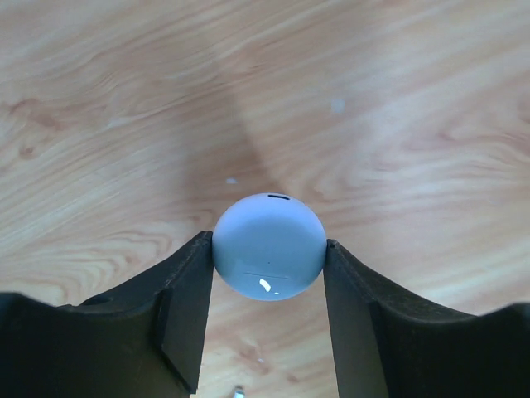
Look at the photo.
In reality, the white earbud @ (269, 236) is 4.5 cm wide.
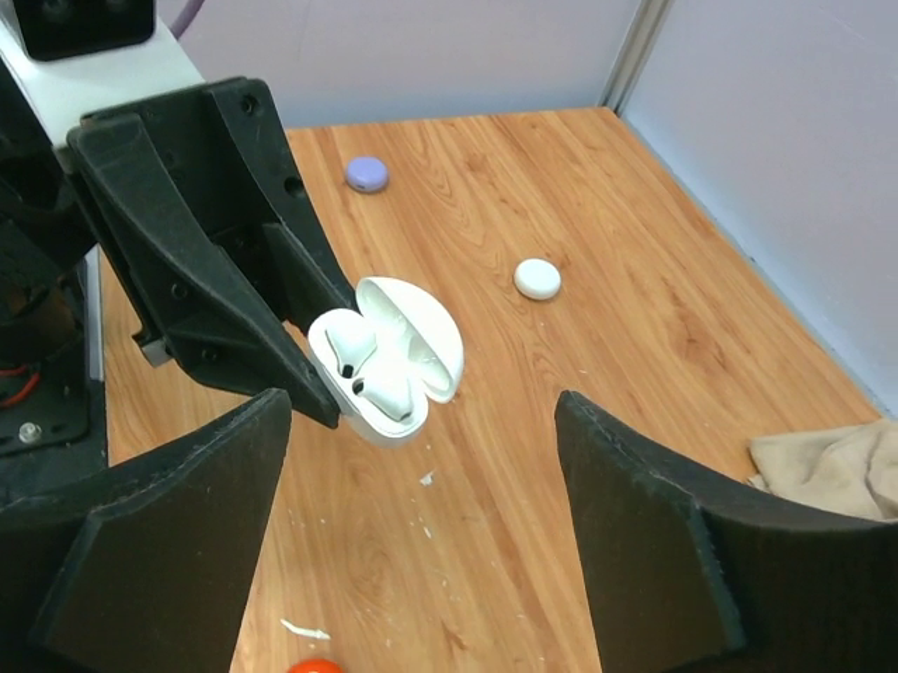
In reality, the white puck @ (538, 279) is 4.9 cm wide.
